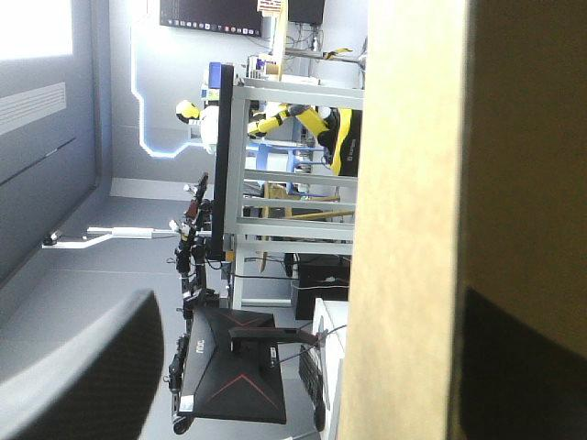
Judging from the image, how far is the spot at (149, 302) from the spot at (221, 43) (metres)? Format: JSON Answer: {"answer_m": 4.120}
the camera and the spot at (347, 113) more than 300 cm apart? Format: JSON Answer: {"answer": false}
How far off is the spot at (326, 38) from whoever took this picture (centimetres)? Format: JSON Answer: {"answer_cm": 407.1}
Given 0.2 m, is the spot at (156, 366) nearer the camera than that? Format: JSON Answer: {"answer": true}
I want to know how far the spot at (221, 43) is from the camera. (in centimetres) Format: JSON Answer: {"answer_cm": 395.7}
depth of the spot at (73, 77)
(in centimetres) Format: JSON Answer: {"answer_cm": 361.6}
